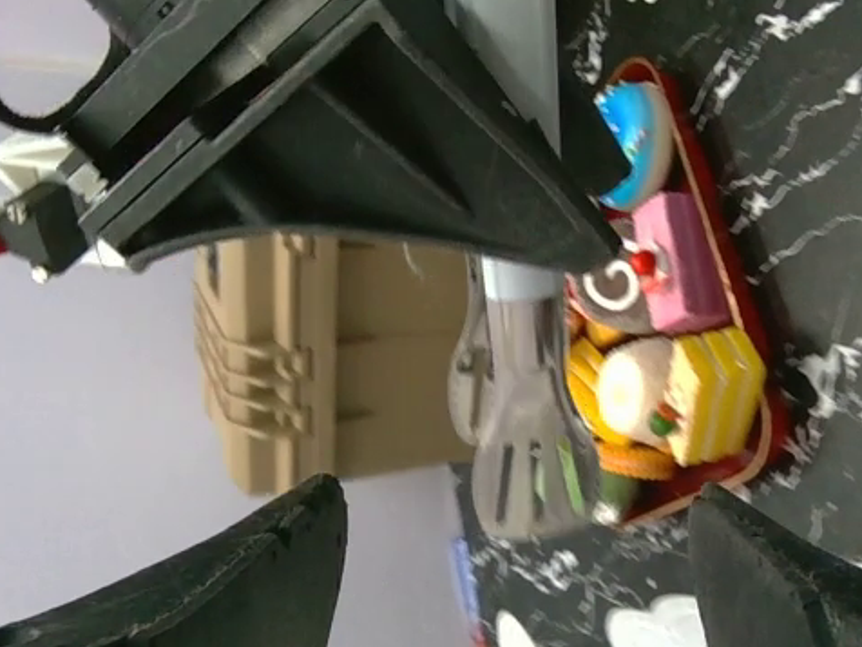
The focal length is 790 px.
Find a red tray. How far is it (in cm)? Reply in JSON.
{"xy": [667, 499], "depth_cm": 43.9}
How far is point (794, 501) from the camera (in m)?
0.374
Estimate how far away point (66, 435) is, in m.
0.666
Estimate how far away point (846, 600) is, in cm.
8.7
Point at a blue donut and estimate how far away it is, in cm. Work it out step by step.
Position in the image: (634, 106)
Edge pixels: (633, 83), (640, 204)
Size in the image = sqrt((640 - 633)^2 + (204 - 83)^2) = 121 px
Physical size ≈ 6.4 cm
Depth = focal length * physical size / size in the image = 790 * 6.4 / 121 = 41.8 cm
